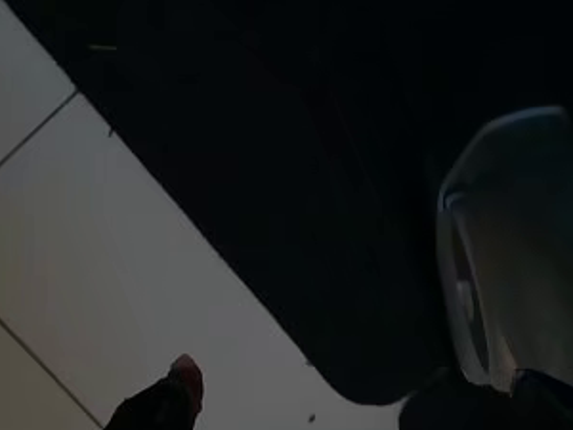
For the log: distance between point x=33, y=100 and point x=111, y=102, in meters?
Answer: About 0.062 meters, straight-line.
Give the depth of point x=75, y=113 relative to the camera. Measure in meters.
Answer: 0.594 meters from the camera.
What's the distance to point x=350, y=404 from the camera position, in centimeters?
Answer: Roughly 59.5 centimeters from the viewpoint.
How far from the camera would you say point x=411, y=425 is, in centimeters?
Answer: It's 59.5 centimeters away.
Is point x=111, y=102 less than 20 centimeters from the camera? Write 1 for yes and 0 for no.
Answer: 0
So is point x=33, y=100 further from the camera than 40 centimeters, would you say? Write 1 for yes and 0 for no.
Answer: 1
